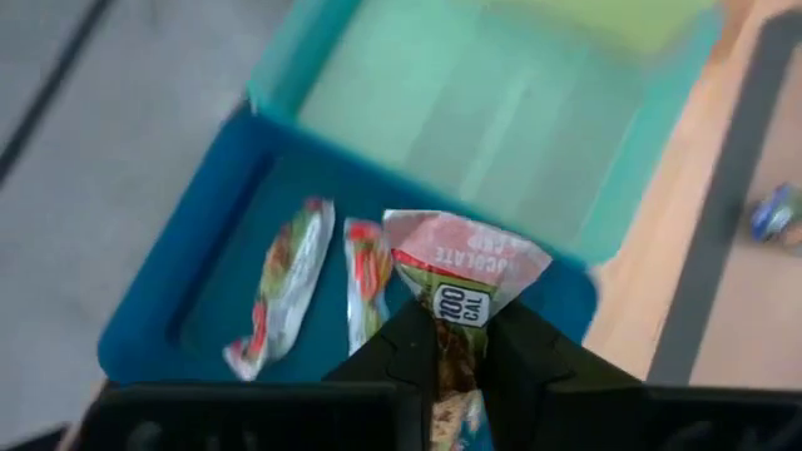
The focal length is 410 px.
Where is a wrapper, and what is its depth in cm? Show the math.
Location: (296, 252)
Opposite edges: (260, 279), (310, 301)
Apparent size = √((310 − 260)² + (301 − 279)²) = 55 px
True size ≈ 3.7 cm
Distance = focal length × true size / apparent size = 410 × 3.7 / 55 = 27.6 cm
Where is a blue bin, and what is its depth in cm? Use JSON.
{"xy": [182, 315], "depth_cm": 30.1}
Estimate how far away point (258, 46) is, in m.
1.318
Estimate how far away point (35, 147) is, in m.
1.327
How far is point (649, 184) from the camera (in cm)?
29.8
